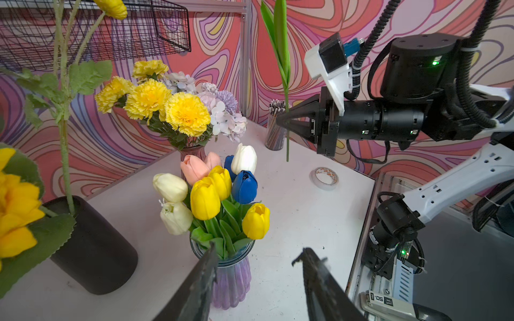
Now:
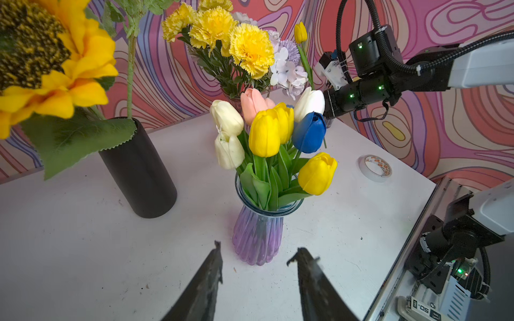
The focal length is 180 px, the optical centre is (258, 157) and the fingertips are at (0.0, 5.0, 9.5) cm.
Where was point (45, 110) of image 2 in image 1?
out of view
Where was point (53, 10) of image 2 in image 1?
out of view
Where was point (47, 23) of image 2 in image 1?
out of view
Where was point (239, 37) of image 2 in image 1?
[174, 106]
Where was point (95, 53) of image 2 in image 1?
[18, 205]
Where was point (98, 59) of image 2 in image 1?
[22, 209]
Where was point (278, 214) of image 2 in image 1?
[236, 260]
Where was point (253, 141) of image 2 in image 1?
[194, 209]
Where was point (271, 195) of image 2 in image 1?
[226, 243]
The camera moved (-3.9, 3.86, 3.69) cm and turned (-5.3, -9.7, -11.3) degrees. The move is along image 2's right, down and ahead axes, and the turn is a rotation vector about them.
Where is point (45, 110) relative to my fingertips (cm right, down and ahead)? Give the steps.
Match in image 1: out of view, so can't triangulate
Estimated depth: about 8.0 cm
Right of the camera: about -9.5 cm
Down from the camera: about -1.9 cm
Offset = (right, down, depth) - fingertips = (-9.5, -1.9, 8.0) - (0.0, 5.0, 9.5) = (-9.5, -6.9, -1.5) cm
Is that point where the fingertips would close? no
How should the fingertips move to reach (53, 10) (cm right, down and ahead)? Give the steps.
Match in image 1: out of view, so can't triangulate
Estimated depth: about 9.4 cm
Right of the camera: about -10.7 cm
Down from the camera: about -7.2 cm
Offset = (right, down, depth) - fingertips = (-10.7, -7.2, 9.4) - (0.0, 5.0, 9.5) = (-10.7, -12.2, -0.1) cm
Is that point where the fingertips would close? no
